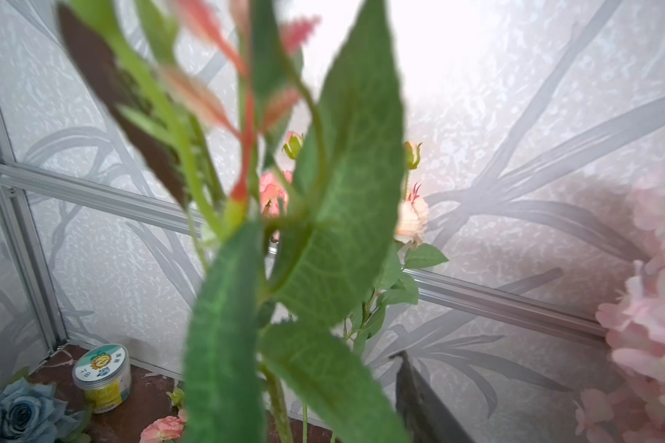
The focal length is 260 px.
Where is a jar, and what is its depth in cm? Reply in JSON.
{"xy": [101, 373], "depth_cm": 49.3}
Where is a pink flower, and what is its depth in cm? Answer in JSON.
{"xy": [166, 429], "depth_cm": 45.8}
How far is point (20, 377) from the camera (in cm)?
41.3
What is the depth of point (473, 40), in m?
0.30
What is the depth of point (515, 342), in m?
0.44
